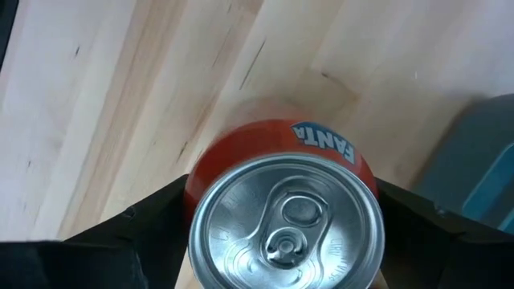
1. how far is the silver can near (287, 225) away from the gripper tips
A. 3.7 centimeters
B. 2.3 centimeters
A. 3.7 centimeters
